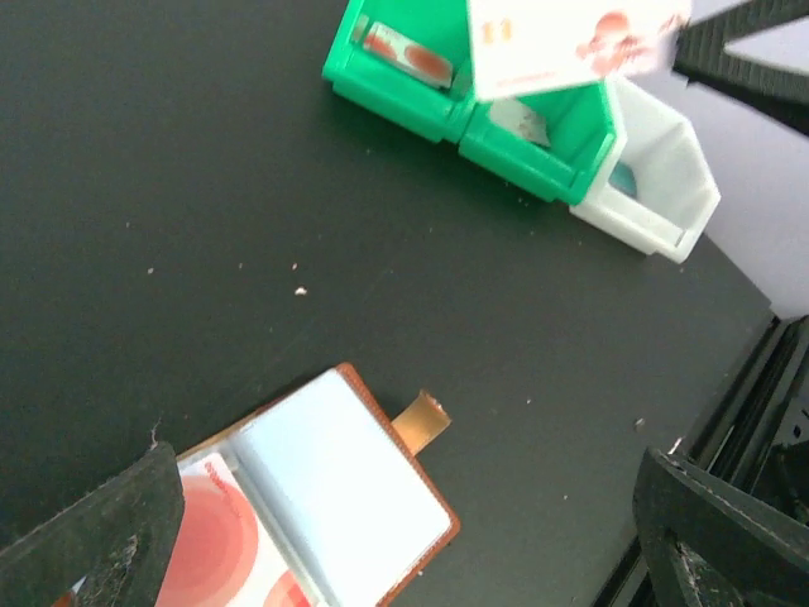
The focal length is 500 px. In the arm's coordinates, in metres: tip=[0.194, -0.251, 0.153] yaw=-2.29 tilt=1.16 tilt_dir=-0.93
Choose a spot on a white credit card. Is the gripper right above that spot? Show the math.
White credit card: pixel (532, 47)
Spot straight below the gripper: (257, 582)
Error right in the image ≈ 0.044 m
Error up in the image ≈ 0.178 m
Image right, in the arm's axes = (cos(yaw), sin(yaw)) = (cos(-2.29), sin(-2.29)) = (-0.659, -0.752)
Image up, in the arm's axes = (-sin(yaw), cos(yaw)) = (0.752, -0.659)
Move = error right · image right + error up · image up = 0.044 · (-0.659, -0.752) + 0.178 · (0.752, -0.659) = (0.105, -0.150) m
Goal = tip + move = (0.194, -0.251) + (0.105, -0.150) = (0.299, -0.401) m
Length of the move = √(0.105² + (-0.150)²) = 0.183 m
Lined up (within 0.02 m)? 0.183 ≥ 0.02, so no
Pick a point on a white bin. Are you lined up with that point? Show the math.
White bin: pixel (664, 221)
Spot straight below the gripper: (257, 582)
Error right in the image ≈ 0.293 m
Error up in the image ≈ 0.303 m
Image right, in the arm's axes = (cos(yaw), sin(yaw)) = (cos(-2.29), sin(-2.29)) = (-0.659, -0.752)
Image up, in the arm's axes = (-sin(yaw), cos(yaw)) = (0.752, -0.659)
Move = error right · image right + error up · image up = 0.293 · (-0.659, -0.752) + 0.303 · (0.752, -0.659) = (0.035, -0.420) m
Goal = tip + move = (0.194, -0.251) + (0.035, -0.420) = (0.229, -0.671) m
Length of the move = √(0.035² + (-0.420)²) = 0.421 m
Lined up (within 0.02 m)? 0.421 ≥ 0.02, so no
